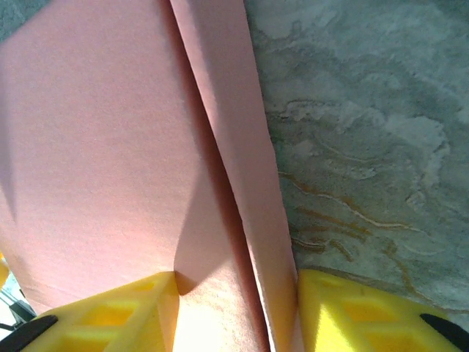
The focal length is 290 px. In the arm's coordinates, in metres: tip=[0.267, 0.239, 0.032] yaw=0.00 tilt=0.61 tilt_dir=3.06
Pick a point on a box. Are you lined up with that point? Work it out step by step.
Box: pixel (96, 147)
Spot straight below the gripper: (238, 284)
Gap right in the picture ≈ -0.056 m
Gap up in the picture ≈ 0.040 m
Picture right, in the arm's axes = (cos(yaw), sin(yaw)) = (cos(0.00), sin(0.00)) = (1.000, 0.000)
Picture up, in the arm's axes = (-sin(yaw), cos(yaw)) = (0.000, 1.000)
Move = gap right × picture right + gap up × picture up = -0.056 × (1.000, 0.000) + 0.040 × (0.000, 1.000) = (-0.056, 0.040) m
Goal = tip + move = (0.267, 0.239) + (-0.056, 0.040) = (0.211, 0.279) m
Distance to move = √((-0.056)² + 0.040²) = 0.069 m
Lined up (within 0.02 m)? 0.069 ≥ 0.02, so no
